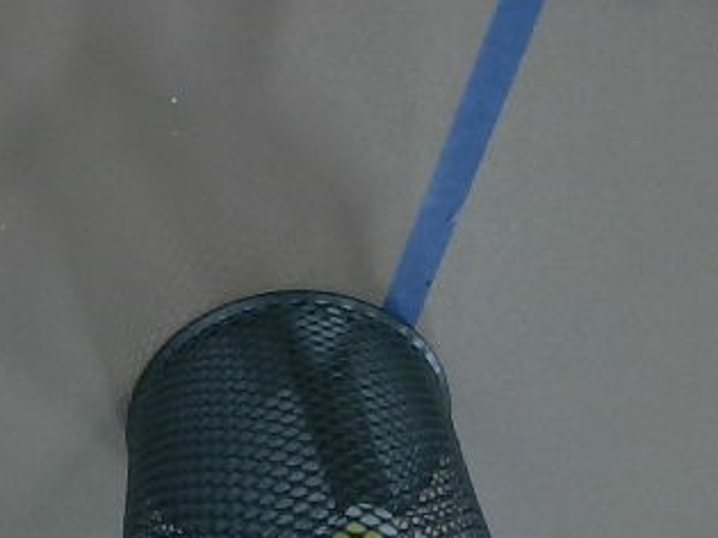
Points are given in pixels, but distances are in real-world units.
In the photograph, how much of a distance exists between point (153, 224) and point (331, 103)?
0.164 ft

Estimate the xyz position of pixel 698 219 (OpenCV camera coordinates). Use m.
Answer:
(0.083, -0.012, 0.265)

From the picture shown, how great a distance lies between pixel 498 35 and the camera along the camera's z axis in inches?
9.18

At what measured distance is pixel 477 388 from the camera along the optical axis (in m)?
0.28

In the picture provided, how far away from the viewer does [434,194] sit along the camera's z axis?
25.1 cm

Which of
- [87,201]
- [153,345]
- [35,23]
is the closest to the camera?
[35,23]

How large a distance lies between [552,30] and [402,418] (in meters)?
0.09

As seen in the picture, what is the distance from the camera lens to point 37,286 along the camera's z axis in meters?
0.25

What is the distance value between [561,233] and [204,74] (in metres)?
0.10

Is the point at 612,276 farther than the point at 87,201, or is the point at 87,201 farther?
the point at 612,276

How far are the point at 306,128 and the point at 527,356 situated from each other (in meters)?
0.09

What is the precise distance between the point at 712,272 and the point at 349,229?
9.4cm

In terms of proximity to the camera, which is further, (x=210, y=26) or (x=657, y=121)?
(x=657, y=121)

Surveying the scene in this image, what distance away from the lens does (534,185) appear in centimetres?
25.4

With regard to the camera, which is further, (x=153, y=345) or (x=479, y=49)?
(x=153, y=345)

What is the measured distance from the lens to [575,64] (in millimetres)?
240

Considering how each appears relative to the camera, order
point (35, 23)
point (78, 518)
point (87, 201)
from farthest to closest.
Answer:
point (78, 518) → point (87, 201) → point (35, 23)

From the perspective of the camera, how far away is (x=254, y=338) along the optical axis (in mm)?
245

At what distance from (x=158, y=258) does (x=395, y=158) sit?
0.06 meters

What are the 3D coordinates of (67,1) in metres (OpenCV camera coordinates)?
(-0.061, -0.056, 0.215)

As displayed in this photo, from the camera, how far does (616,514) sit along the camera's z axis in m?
0.31

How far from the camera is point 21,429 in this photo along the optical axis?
266mm

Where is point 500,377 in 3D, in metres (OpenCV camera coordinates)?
(0.036, 0.028, 0.280)
